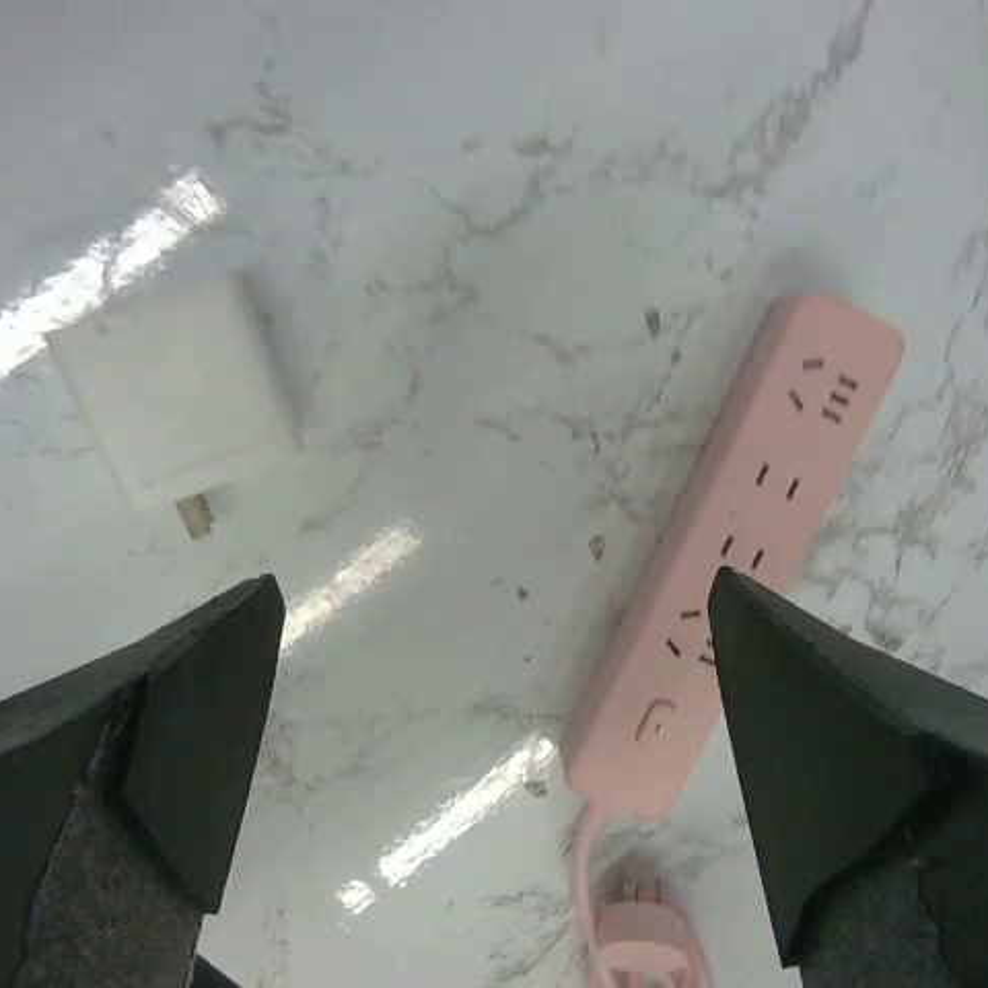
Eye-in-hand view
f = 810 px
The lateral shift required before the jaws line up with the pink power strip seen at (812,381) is 4 in to the right.
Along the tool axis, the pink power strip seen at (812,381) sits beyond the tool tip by 5 in.
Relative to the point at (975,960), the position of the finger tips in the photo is higher.
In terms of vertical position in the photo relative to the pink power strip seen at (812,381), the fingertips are further down.
